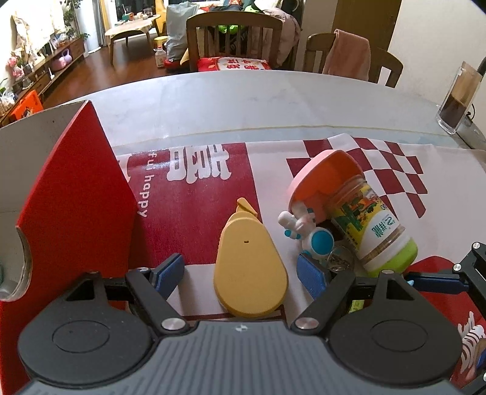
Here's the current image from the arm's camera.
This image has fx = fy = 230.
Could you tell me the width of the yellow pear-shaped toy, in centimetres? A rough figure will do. Around 5 centimeters
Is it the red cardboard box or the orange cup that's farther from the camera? The orange cup
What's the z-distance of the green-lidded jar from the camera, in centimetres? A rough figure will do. Around 14 centimeters
